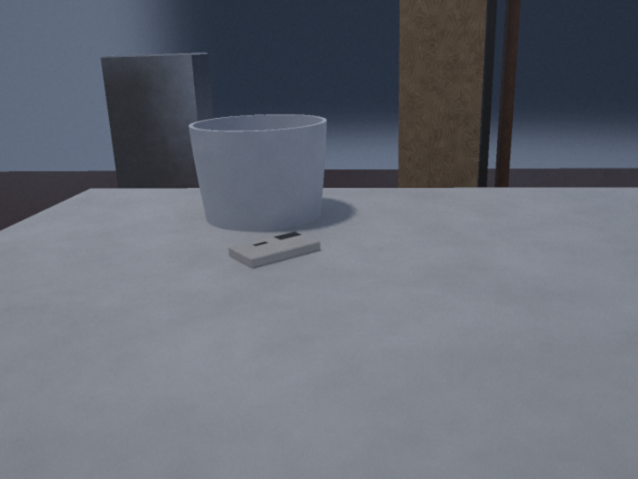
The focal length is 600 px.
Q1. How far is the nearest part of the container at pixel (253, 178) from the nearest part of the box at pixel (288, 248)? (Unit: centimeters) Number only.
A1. 3

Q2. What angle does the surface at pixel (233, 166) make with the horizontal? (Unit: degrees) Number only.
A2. 85

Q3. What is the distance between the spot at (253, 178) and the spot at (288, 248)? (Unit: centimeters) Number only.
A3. 9

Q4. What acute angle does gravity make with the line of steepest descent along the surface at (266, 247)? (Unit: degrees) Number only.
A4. 90

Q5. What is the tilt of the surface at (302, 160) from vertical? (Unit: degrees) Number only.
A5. 5

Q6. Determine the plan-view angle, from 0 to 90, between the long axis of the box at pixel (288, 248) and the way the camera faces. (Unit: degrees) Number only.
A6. 54

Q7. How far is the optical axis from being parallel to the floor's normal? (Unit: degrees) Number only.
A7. 72

